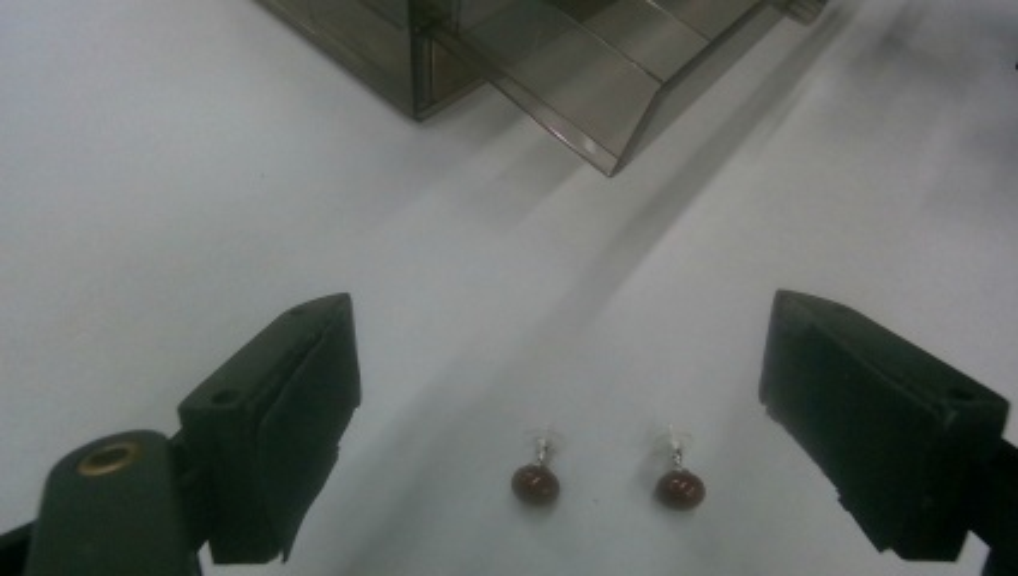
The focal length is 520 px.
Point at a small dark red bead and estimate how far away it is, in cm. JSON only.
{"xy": [680, 490], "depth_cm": 12.4}
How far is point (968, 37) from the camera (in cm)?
26.9
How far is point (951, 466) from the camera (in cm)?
6.0
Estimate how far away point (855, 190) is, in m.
0.197
